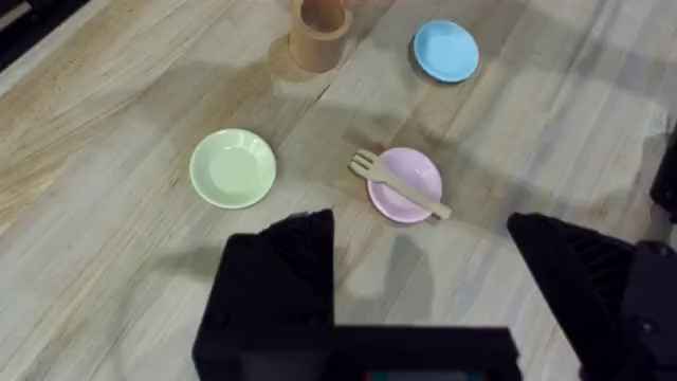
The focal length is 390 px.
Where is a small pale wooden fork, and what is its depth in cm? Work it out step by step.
Position in the image: (400, 185)
Opposite edges: (352, 157), (450, 209)
Size in the image = sqrt((450 - 352)^2 + (209 - 157)^2) = 111 px
Real size ≈ 11.1 cm
Distance from the camera = focal length * real size / size in the image = 390 * 11.1 / 111 = 39.0 cm
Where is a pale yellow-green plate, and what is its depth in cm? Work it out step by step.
Position in the image: (234, 167)
Opposite edges: (189, 168), (276, 168)
Size in the image = 276 - 189 = 87 px
Real size ≈ 8.0 cm
Distance from the camera = focal length * real size / size in the image = 390 * 8.0 / 87 = 35.9 cm
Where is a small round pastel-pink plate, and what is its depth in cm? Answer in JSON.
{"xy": [416, 167], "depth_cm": 40.3}
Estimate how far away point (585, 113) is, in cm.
47.3
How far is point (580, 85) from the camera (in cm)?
48.2
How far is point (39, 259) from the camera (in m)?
0.328
